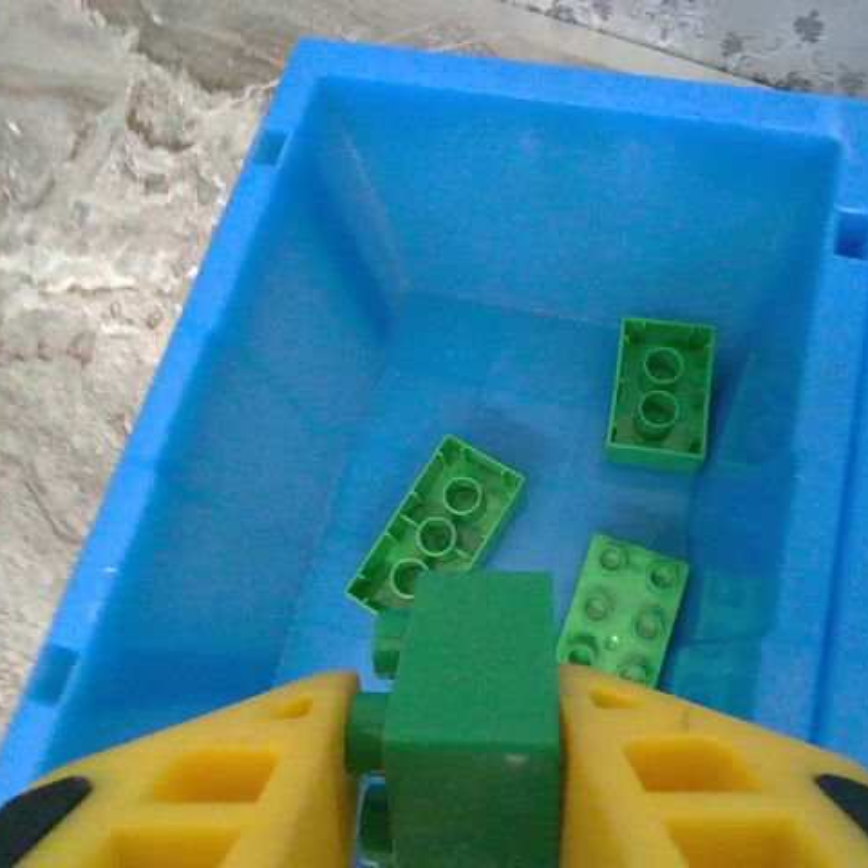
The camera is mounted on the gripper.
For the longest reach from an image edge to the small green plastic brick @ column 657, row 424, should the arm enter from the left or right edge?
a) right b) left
b)

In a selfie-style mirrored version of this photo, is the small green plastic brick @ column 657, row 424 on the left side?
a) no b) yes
b)

